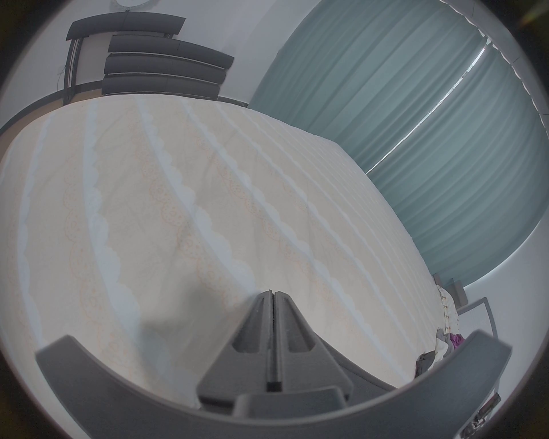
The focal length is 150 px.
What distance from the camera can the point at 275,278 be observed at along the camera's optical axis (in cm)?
12.5

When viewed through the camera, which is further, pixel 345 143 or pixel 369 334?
pixel 345 143

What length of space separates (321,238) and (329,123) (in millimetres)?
1417

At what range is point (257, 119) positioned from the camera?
0.339m

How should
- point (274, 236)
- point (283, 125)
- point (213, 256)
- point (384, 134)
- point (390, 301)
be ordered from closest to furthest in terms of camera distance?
point (213, 256)
point (274, 236)
point (390, 301)
point (283, 125)
point (384, 134)

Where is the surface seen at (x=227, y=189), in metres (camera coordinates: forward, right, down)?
(0.153, -0.049, -0.031)

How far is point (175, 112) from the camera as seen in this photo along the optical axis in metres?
0.176

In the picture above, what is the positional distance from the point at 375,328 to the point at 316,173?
32.0 centimetres

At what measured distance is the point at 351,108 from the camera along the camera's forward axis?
1.004 meters

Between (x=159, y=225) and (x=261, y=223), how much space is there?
0.093 meters

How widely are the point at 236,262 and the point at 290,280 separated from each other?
54mm

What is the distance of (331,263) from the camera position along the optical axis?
0.176 metres

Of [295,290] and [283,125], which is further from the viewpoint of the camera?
[283,125]

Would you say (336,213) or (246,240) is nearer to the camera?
(246,240)

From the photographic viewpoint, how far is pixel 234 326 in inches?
3.34

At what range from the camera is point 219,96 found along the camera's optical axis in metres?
1.367

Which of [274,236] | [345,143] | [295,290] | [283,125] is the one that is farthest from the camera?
[345,143]

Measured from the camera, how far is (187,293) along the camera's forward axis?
0.082m

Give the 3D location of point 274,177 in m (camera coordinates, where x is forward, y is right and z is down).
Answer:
(0.215, 0.000, -0.061)

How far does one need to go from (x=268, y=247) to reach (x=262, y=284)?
0.119 feet

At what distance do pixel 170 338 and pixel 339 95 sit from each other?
5.421 feet

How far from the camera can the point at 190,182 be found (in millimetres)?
132

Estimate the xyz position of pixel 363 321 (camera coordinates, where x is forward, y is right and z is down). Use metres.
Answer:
(0.150, 0.116, 0.132)
